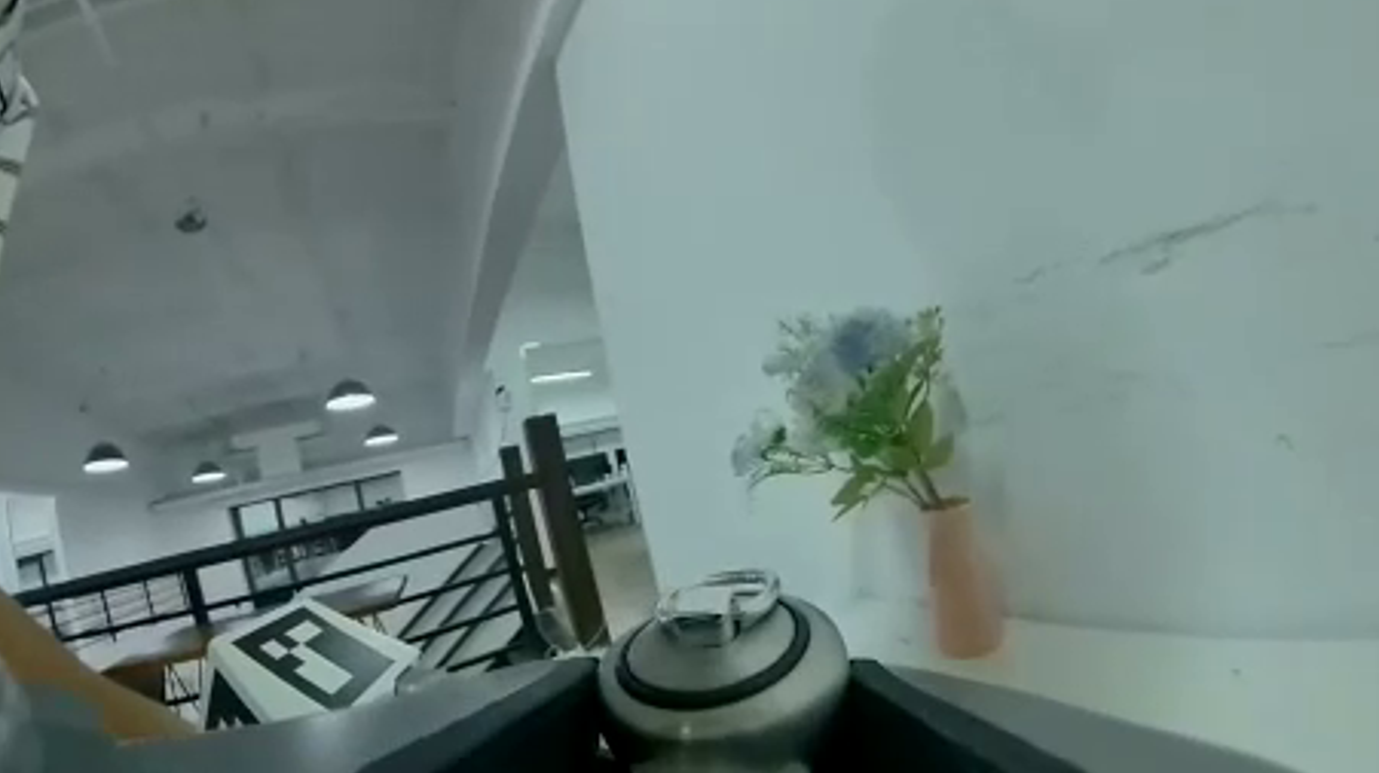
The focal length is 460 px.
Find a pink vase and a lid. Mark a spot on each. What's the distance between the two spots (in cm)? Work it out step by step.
Pink vase: at (970, 627), depth ≈ 34.1 cm
Lid: at (720, 637), depth ≈ 8.3 cm
Offset across the image ≈ 23.9 cm
Depth offset = 34.1 − 8.3 = 25.8 cm
Distance = √(offset across the image² + depth offset²) = √(23.9² + 25.8²) = 35.2 cm
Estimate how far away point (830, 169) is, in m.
0.45
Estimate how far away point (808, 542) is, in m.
0.60
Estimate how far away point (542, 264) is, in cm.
389.5
